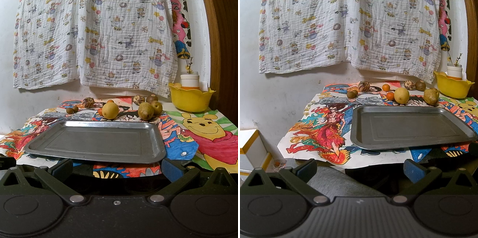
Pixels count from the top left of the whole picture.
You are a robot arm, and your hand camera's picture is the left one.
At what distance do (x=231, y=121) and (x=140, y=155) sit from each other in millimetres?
557

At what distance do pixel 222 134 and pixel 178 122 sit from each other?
0.503 ft

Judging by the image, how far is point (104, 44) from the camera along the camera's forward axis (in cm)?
57.6

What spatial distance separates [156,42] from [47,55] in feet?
1.878

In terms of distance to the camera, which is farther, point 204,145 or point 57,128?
point 57,128

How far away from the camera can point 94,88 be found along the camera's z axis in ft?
2.159

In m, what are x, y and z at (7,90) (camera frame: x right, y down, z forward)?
(-0.813, -0.224, 0.739)

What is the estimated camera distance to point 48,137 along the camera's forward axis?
332 millimetres

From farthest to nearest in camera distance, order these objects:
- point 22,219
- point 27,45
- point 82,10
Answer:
1. point 27,45
2. point 82,10
3. point 22,219

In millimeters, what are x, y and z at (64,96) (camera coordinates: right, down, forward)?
(-302, -129, 713)

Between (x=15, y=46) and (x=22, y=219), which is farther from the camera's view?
(x=15, y=46)

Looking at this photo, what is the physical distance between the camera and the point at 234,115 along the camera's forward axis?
47.9 centimetres

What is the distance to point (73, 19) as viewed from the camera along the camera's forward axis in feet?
1.762

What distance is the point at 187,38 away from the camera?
0.533 m

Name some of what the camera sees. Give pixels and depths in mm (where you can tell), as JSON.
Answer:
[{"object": "yellow bowl", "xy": [191, 99], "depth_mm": 459}, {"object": "yellow round fruit", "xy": [109, 110], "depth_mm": 437}, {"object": "brown fruit", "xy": [152, 98]}, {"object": "empty grey metal tray", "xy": [154, 146], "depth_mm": 269}]

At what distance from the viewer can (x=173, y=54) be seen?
544 mm

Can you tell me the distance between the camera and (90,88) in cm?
65.8

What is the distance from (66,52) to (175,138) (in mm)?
629
